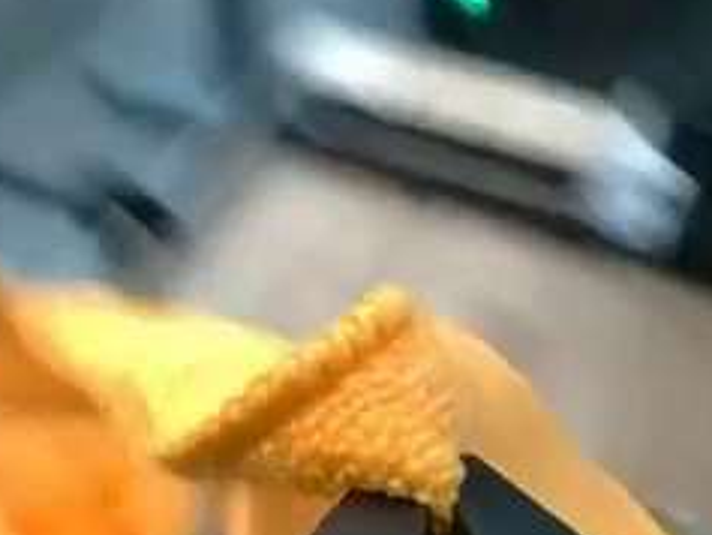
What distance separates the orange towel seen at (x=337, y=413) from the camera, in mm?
94mm
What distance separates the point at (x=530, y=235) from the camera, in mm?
798mm
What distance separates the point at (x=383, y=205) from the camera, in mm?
827mm
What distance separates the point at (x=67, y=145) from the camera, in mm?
2242mm
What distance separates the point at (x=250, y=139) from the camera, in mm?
880mm
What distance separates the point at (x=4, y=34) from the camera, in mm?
2554mm
